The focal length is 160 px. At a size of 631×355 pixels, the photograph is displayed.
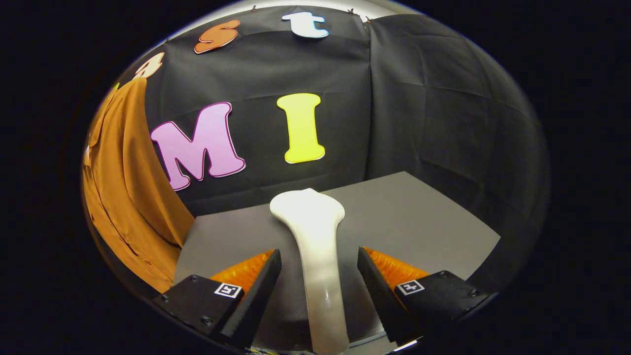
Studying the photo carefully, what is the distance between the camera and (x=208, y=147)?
0.489 m

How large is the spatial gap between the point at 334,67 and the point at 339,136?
374 mm

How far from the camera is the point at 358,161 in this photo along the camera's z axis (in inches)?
30.72

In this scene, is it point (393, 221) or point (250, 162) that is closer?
point (393, 221)

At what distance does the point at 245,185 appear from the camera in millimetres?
623

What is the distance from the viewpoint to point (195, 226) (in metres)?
0.248

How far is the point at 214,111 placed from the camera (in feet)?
1.431

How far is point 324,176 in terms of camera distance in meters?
0.744

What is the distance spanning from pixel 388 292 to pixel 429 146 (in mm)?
677

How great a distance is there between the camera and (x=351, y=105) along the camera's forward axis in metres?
0.625

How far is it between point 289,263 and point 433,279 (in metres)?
0.166

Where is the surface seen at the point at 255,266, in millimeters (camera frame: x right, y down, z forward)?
(-52, 77, 108)

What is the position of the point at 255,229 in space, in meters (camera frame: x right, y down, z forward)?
(-0.102, 0.083, 0.235)

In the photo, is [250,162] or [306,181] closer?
[250,162]

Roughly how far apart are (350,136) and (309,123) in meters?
0.208

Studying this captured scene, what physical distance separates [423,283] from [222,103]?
68.6 cm

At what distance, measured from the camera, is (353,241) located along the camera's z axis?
7.79 inches

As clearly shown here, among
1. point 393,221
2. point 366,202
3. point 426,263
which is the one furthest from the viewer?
point 366,202

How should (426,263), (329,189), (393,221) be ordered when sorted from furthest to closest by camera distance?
(329,189) → (393,221) → (426,263)

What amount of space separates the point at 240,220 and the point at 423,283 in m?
0.280

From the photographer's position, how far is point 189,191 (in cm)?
52.5

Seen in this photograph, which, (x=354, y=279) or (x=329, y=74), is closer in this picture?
(x=354, y=279)

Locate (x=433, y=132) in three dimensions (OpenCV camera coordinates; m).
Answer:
(0.458, -0.239, 0.497)
